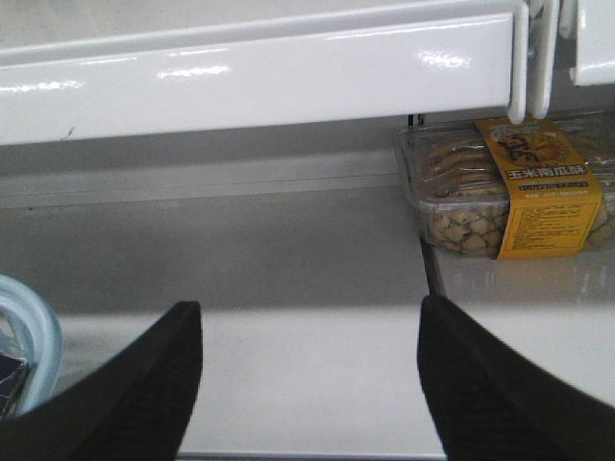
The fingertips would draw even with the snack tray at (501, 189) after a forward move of 0.295 meters.
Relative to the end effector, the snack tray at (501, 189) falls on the right.
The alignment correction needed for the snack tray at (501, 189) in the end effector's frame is 0.171 meters to the right and 0.058 meters down.
